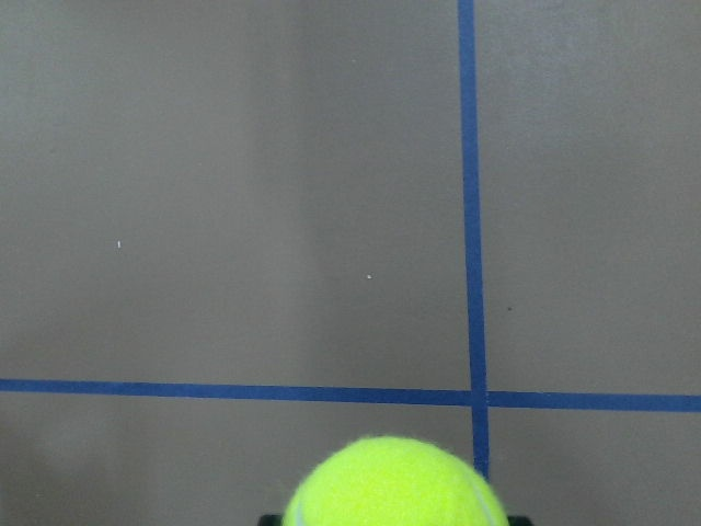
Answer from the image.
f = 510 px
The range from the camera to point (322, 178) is 35.4 cm.
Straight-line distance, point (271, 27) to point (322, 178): 11.6 cm.
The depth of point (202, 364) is 37.5 cm.
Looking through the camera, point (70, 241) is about 40.4 cm away.
